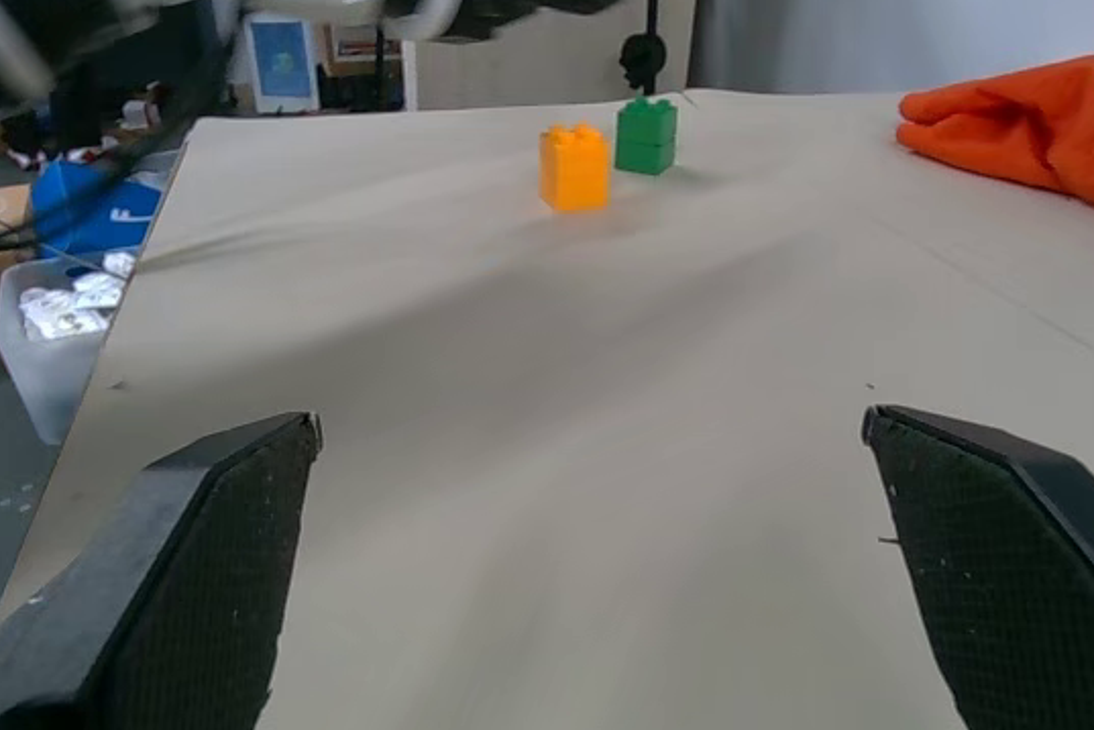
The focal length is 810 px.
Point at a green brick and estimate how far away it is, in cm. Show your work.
Location: (648, 123)
Edge pixels: (617, 118), (676, 124)
Span in pixels = sqrt((676 - 617)**2 + (124 - 118)**2) = 59 px
Real span ~ 3.9 cm
Depth = focal length * real span / span in pixels = 810 * 3.9 / 59 = 53.5 cm
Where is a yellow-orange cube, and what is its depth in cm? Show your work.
Location: (573, 153)
Edge pixels: (575, 129), (575, 211)
Span in pixels = 211 - 129 = 82 px
Real span ~ 4.6 cm
Depth = focal length * real span / span in pixels = 810 * 4.6 / 82 = 45.4 cm
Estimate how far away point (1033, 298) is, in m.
0.38
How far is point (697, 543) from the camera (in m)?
0.23
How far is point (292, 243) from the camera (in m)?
0.42
